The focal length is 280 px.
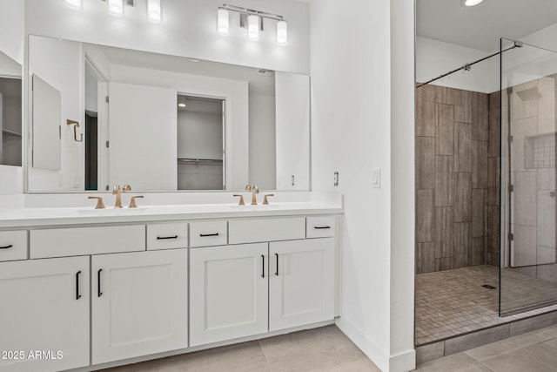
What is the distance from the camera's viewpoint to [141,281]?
153 centimetres

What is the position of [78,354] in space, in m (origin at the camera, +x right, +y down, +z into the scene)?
(-1.03, 0.86, 1.42)

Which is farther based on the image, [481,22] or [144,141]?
[481,22]

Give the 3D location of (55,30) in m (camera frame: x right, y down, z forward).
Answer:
(-1.51, -1.05, 1.87)

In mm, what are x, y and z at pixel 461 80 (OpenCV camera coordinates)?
(2018, -1160, 3049)

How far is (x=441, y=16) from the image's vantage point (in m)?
2.56

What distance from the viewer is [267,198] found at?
239 cm

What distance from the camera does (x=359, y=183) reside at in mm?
1788

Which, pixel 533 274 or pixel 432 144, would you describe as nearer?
pixel 533 274

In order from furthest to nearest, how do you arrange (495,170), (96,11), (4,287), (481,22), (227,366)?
(495,170), (481,22), (96,11), (227,366), (4,287)

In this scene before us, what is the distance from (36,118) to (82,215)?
2.97ft

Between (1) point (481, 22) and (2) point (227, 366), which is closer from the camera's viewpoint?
(2) point (227, 366)

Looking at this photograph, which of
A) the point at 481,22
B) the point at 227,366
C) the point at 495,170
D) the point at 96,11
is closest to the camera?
the point at 227,366

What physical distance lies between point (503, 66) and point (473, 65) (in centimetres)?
109

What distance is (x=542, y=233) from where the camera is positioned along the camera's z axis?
7.55 ft

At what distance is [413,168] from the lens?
5.12 ft

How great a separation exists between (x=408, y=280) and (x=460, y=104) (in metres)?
2.41

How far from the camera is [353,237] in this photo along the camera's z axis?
184cm

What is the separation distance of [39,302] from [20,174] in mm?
888

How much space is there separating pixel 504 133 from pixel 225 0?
8.10 feet

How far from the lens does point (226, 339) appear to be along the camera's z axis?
5.53 ft

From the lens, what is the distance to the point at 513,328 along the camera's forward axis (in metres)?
1.88

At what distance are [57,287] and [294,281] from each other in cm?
130
